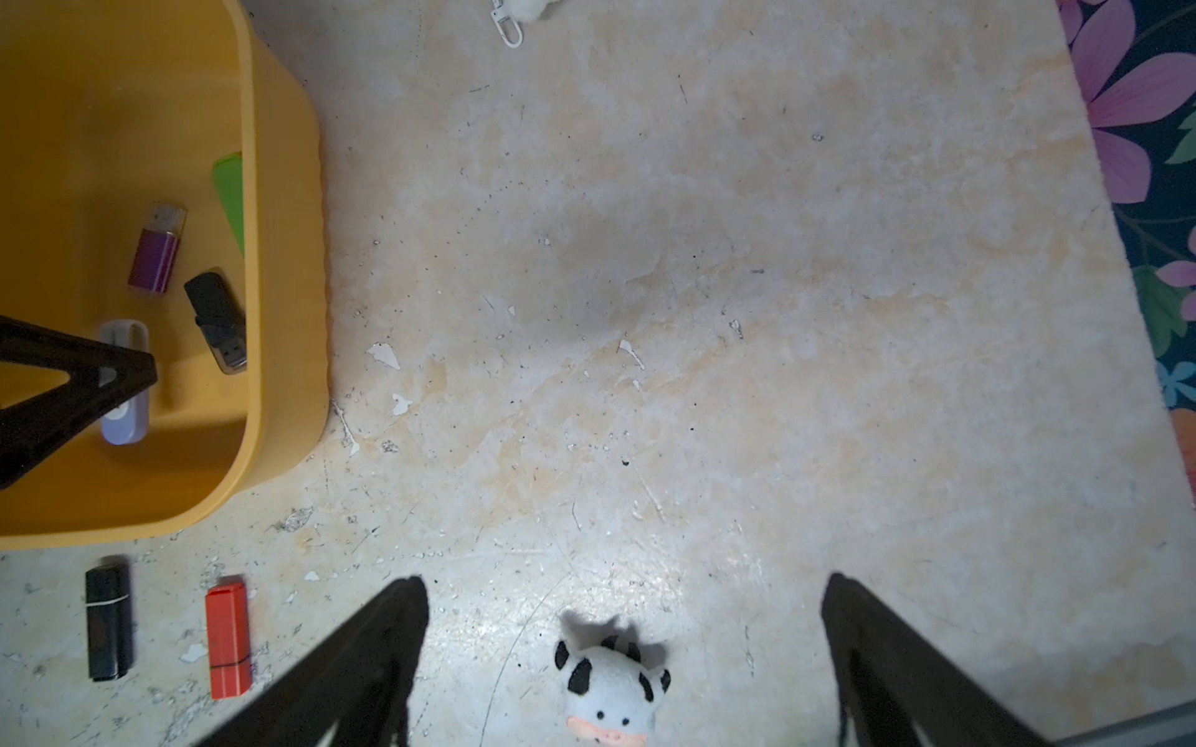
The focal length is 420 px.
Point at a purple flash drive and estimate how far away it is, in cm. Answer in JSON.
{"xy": [164, 226], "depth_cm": 23.9}
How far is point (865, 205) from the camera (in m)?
0.253
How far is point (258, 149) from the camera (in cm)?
18.6
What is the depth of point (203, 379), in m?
0.243
